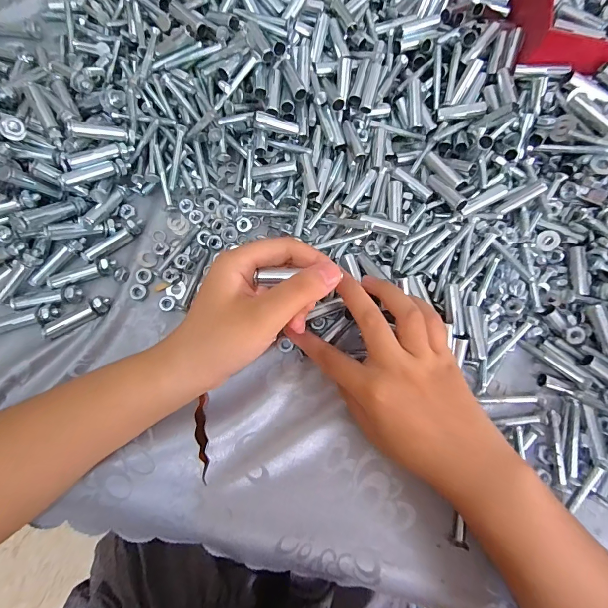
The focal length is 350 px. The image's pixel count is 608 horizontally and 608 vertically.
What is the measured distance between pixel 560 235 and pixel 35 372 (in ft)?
1.43

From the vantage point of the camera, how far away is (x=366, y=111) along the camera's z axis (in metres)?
0.29

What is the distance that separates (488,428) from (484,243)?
143 millimetres

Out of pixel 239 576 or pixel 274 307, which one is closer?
pixel 274 307

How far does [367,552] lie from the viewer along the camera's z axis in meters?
0.26

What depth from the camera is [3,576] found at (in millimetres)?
862

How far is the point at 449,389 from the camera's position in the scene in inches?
9.36

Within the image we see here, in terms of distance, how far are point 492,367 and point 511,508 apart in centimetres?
9.9

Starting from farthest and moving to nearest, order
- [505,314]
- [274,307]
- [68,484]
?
[505,314], [68,484], [274,307]

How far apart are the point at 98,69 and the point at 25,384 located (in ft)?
0.90

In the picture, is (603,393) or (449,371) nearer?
(449,371)

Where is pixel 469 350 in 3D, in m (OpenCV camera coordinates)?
(0.122, 0.034, 0.273)

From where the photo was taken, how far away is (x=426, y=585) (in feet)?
0.85

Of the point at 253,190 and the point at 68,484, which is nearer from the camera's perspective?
the point at 68,484

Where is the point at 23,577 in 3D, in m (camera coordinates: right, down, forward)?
(-0.700, 0.677, 0.859)

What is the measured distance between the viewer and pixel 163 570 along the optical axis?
371 millimetres

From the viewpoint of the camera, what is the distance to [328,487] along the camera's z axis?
0.865ft

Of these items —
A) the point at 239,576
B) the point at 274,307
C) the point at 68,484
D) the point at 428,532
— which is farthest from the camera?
the point at 239,576

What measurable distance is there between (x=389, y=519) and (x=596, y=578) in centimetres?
11.7

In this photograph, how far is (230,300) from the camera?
20.4cm

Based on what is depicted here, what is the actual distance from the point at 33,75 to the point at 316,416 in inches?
14.94

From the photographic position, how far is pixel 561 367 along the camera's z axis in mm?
285

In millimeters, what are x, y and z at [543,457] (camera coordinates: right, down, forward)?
(177, 113, 279)
